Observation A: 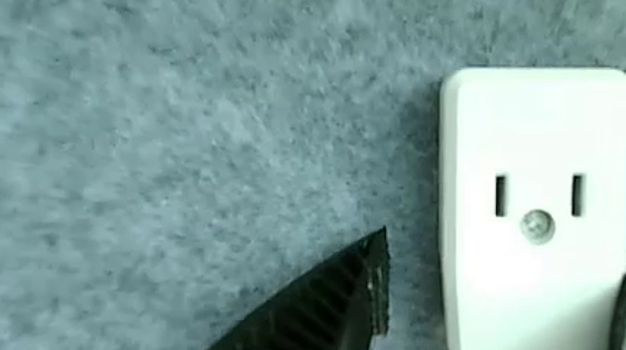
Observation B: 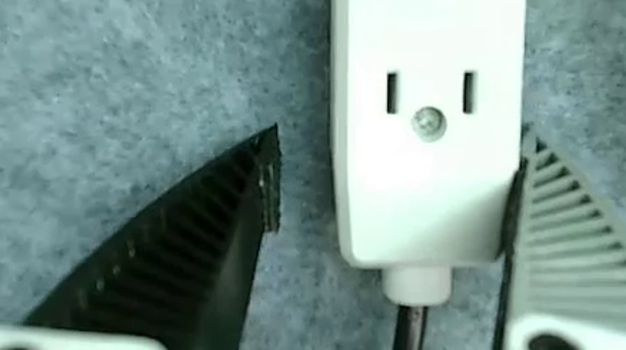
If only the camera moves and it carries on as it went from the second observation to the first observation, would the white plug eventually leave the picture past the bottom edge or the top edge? the bottom edge
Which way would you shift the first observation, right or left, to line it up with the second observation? left
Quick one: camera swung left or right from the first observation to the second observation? right
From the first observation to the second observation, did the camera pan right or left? right
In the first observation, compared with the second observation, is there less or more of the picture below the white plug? less
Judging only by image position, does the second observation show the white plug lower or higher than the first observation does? higher
